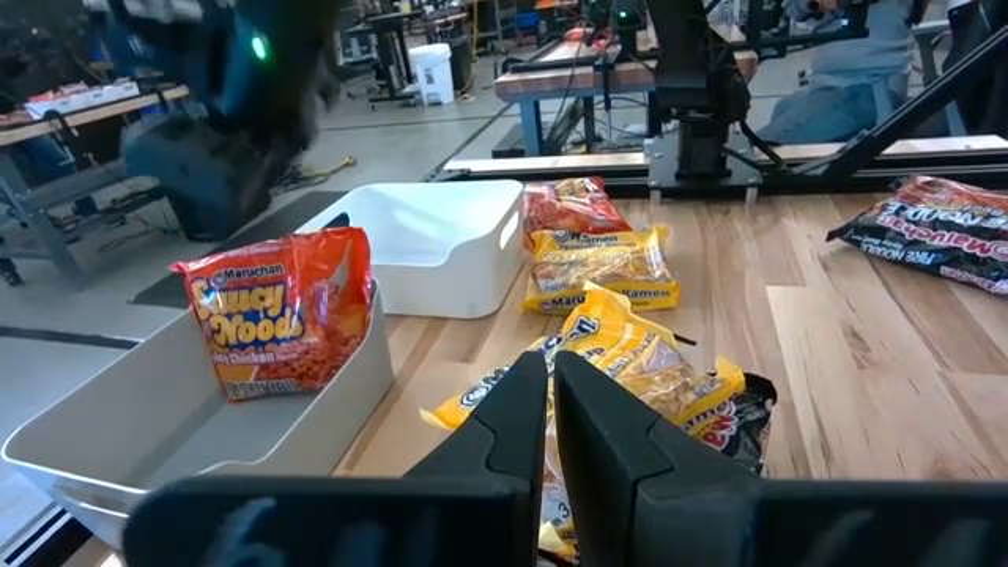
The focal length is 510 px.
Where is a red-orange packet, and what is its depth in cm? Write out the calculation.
Pixel: (279, 309)
Edges: (202, 338), (372, 297)
Span in pixels = √((372 - 202)² + (338 - 297)²) = 175 px
Actual span ≈ 12.8 cm
Distance = focal length × actual span / span in pixels = 510 × 12.8 / 175 = 37.3 cm
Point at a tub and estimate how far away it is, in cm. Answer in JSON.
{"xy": [144, 424], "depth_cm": 33.6}
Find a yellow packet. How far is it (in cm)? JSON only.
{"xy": [630, 355], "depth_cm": 27.1}
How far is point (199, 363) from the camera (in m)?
0.376
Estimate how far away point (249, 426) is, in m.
0.366
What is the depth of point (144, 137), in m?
0.231
